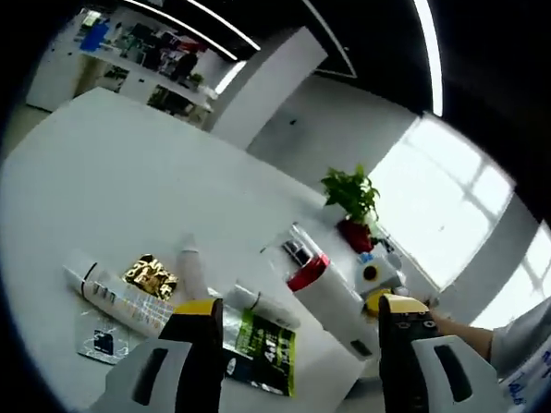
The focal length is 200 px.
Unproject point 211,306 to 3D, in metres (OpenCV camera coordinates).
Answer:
(-0.036, 0.053, 0.092)

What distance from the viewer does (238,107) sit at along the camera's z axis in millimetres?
2395

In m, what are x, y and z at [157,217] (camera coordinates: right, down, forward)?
(-0.205, 0.016, 0.295)

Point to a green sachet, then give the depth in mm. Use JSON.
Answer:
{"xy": [263, 344], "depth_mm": 219}

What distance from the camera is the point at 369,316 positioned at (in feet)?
0.483

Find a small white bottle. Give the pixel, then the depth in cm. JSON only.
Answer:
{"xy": [191, 263], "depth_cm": 23.9}

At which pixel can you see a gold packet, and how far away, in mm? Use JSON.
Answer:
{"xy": [150, 274], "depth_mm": 197}

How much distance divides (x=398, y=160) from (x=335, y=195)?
5.750ft

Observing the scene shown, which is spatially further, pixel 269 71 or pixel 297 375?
pixel 269 71

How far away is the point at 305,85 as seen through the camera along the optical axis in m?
3.204

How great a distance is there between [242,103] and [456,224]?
3.089 metres

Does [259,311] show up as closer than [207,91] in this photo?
Yes

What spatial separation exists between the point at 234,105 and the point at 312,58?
1.326 meters

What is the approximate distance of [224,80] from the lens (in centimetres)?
436.9

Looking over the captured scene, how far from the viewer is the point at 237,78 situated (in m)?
2.349

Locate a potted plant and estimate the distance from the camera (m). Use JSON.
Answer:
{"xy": [350, 196], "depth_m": 0.974}

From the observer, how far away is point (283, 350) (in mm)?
227

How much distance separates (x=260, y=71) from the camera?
2128 mm

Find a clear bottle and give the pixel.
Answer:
(267, 307)

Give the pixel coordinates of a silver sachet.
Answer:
(101, 339)

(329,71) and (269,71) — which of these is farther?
(329,71)

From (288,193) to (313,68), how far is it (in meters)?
2.448

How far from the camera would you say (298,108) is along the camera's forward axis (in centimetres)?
316.2
